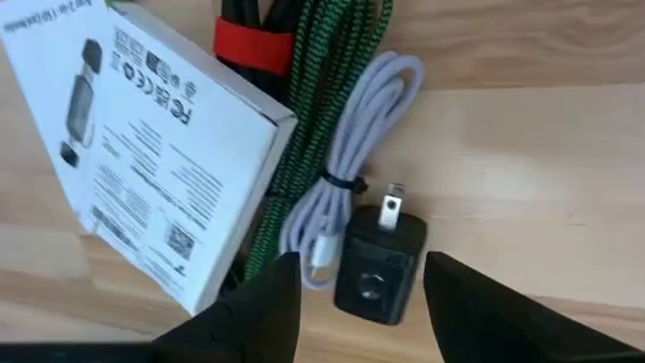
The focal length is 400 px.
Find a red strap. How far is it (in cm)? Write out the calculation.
Pixel: (258, 49)
Edge pixels: (214, 38), (291, 55)
Size in pixels = √((291 − 214)² + (55 − 38)²) = 79 px
Physical size ≈ 2.9 cm
Distance from the camera = focal length × physical size ÷ size in pixels = 400 × 2.9 ÷ 79 = 14.7 cm
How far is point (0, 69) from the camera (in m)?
0.24
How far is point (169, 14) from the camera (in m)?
0.18
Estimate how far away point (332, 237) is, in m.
0.18
